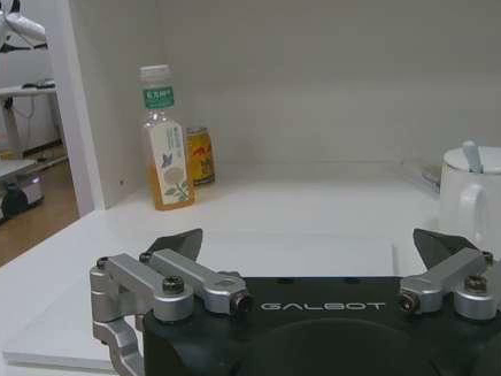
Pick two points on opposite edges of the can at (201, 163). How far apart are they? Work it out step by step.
True size ≈ 9.2 cm
Edge pixels: (198, 126), (203, 184)
Apparent size = √((203 − 198)² + (184 − 126)²) = 58 px
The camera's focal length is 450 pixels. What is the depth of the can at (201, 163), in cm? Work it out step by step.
Distance from the camera = focal length × true size ÷ apparent size = 450 × 9.2 ÷ 58 = 71.4 cm
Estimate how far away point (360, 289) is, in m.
0.14
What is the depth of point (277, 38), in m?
0.78
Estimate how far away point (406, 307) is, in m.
0.13
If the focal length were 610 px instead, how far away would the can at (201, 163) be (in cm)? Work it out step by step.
Distance from the camera = focal length × true size ÷ apparent size = 610 × 9.2 ÷ 58 = 96.8 cm
